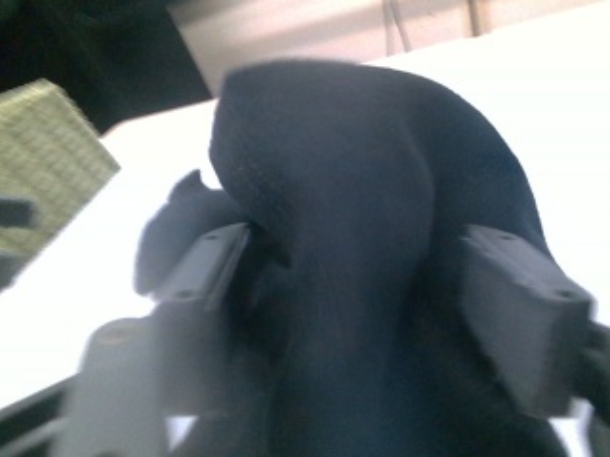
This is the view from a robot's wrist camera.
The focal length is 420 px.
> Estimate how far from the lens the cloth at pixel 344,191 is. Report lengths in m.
0.089
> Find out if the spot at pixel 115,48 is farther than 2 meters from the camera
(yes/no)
No.
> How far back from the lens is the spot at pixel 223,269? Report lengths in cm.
8.3
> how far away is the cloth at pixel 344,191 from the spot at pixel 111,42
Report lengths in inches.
51.4
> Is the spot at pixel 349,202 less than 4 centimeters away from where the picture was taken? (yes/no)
No.
